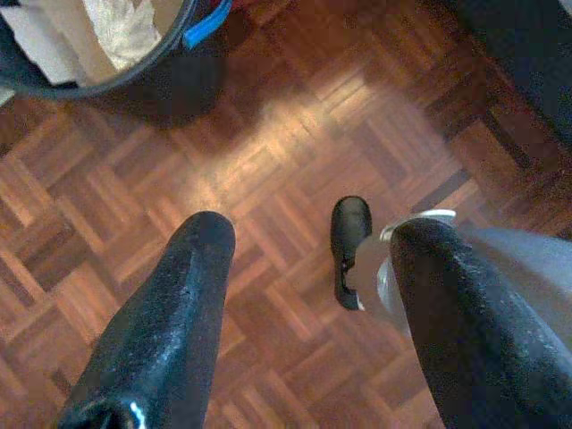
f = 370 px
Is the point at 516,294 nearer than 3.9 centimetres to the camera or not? No.
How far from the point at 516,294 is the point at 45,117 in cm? 81.2 centimetres.
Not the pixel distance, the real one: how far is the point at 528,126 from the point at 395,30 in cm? 28.6 centimetres.
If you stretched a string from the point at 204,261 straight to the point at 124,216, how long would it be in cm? 65.9 centimetres.
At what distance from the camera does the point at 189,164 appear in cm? 65.9 centimetres.
